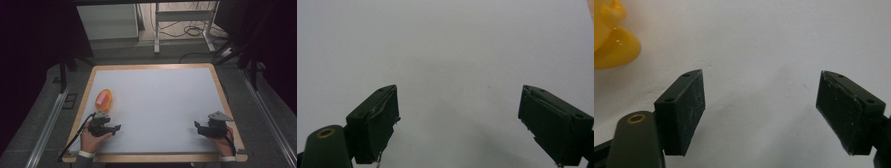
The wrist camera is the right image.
Prompt: For this photo, is the spot at pixel (713,8) or the cup @ (599,33) closer to the camera?
[A] the cup @ (599,33)
[B] the spot at pixel (713,8)
Response: A

Prompt: For this photo, is the spot at pixel (700,167) or the spot at pixel (834,123) closer to the camera?
[A] the spot at pixel (834,123)
[B] the spot at pixel (700,167)
Response: A

Prompt: For this photo, is the spot at pixel (760,66) or the spot at pixel (859,16) closer to the camera?
[A] the spot at pixel (859,16)
[B] the spot at pixel (760,66)
Response: B

Prompt: For this photo, is the spot at pixel (734,113) or the spot at pixel (656,102) closer to the camera?
[A] the spot at pixel (656,102)
[B] the spot at pixel (734,113)
Response: A

